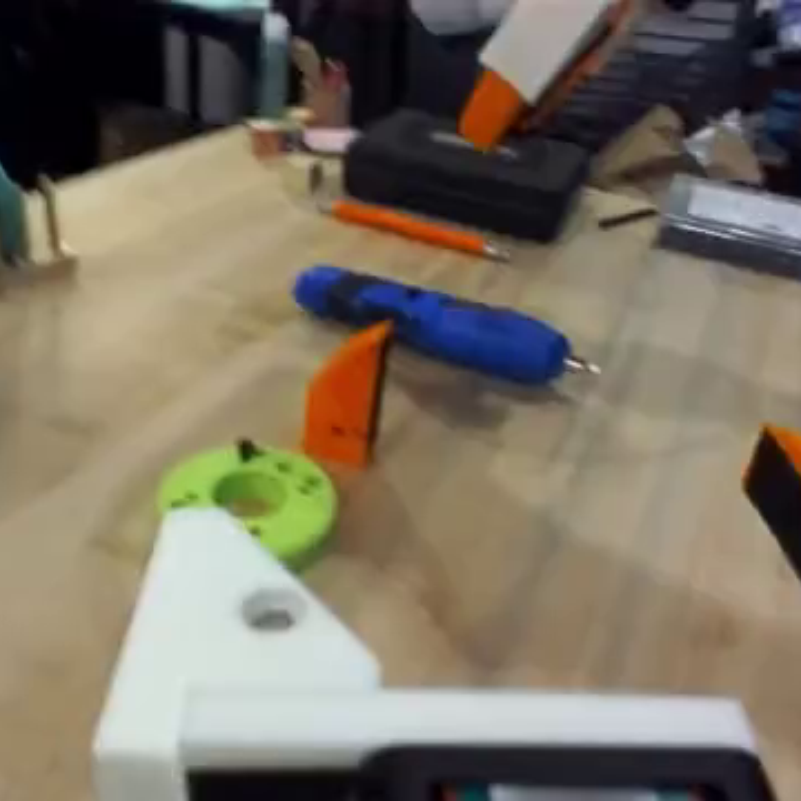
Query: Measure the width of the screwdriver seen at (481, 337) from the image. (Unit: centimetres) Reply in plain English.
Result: Edge to edge, the screwdriver seen at (481, 337) spans 4.1cm.
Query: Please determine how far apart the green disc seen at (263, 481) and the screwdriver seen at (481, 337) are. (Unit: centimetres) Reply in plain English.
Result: The vector from the green disc seen at (263, 481) to the screwdriver seen at (481, 337) has a length of 19.9cm.
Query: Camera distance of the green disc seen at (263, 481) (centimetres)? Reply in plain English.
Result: The green disc seen at (263, 481) appears at a camera distance of 42.2cm.
